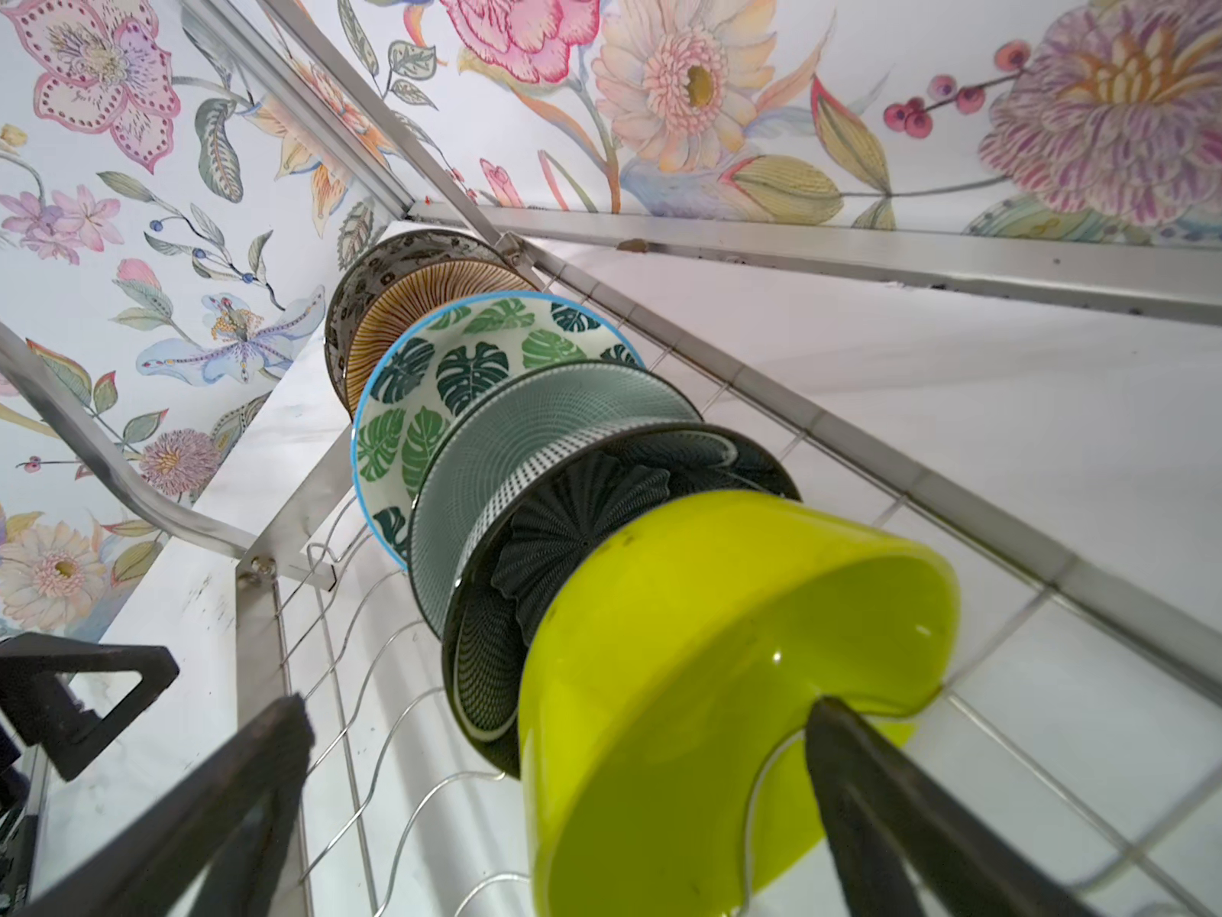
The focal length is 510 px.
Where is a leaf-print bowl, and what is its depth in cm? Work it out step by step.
Pixel: (495, 335)
Endpoints: (356, 490), (574, 303)
Span in the image = sqrt((574 - 356)**2 + (490 - 303)**2) = 287 px
True span ~ 10.5 cm
Depth = focal length * true span / span in the image = 510 * 10.5 / 287 = 18.7 cm
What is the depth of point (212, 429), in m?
0.70
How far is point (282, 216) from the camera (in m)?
0.67
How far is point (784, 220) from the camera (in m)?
0.31
